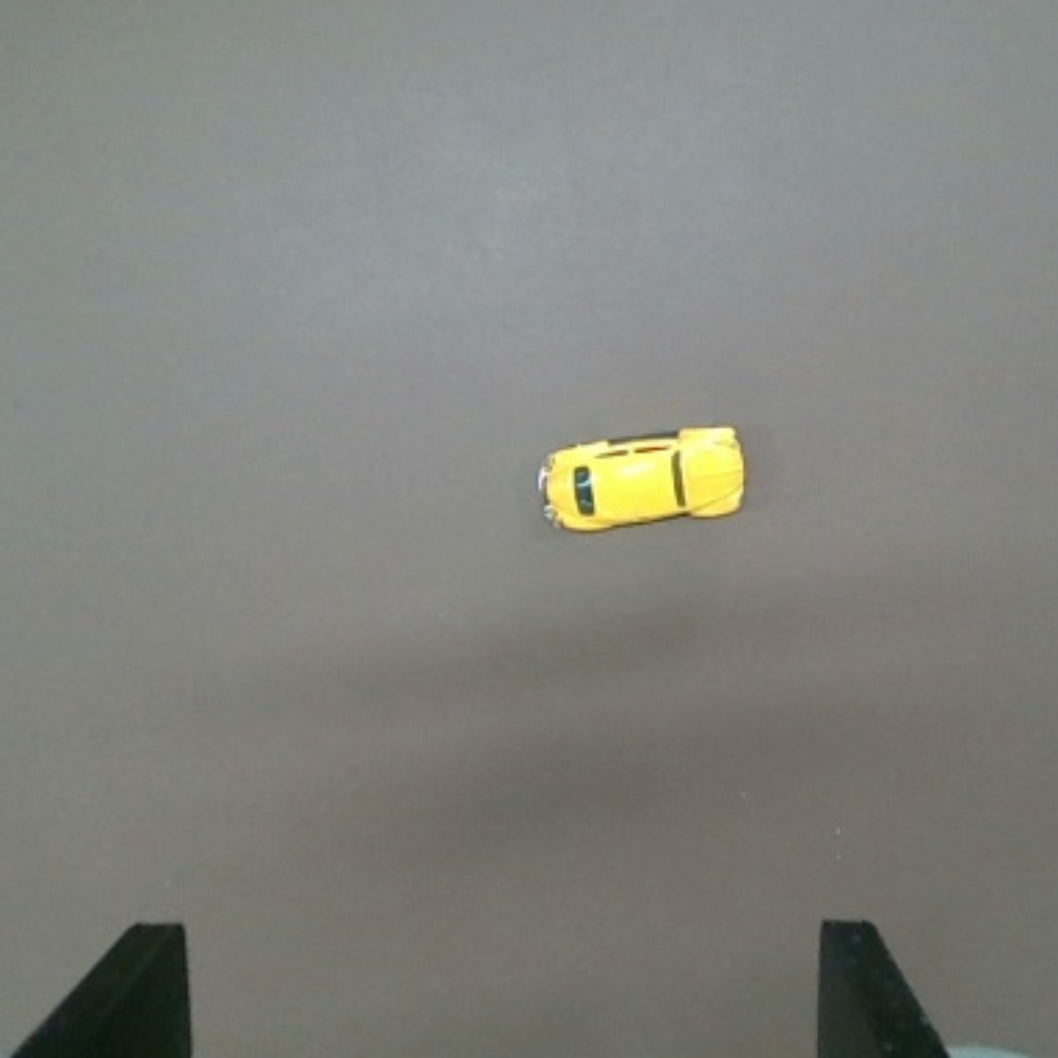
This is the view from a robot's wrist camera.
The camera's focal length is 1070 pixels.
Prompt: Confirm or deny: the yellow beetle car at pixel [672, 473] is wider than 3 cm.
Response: Yes

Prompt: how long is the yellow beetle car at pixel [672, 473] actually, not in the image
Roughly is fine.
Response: 4 in

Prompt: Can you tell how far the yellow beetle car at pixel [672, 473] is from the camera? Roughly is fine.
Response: 22 in

